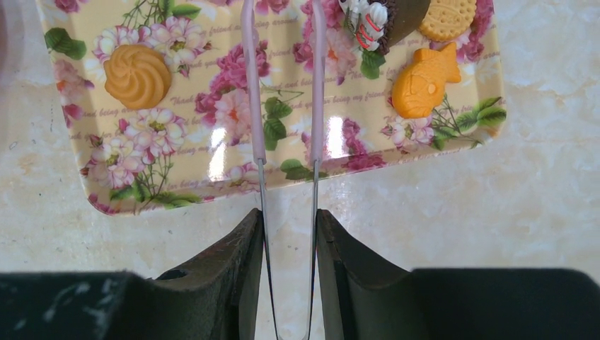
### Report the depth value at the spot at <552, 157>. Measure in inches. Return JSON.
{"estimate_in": 9.6}

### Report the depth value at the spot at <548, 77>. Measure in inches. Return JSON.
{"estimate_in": 9.4}

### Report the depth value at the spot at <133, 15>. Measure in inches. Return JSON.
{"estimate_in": 8.0}

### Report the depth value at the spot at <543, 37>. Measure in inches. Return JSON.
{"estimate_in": 9.3}

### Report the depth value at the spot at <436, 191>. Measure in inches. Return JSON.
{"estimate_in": 9.2}

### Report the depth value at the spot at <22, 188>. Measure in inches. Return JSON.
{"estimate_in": 8.1}

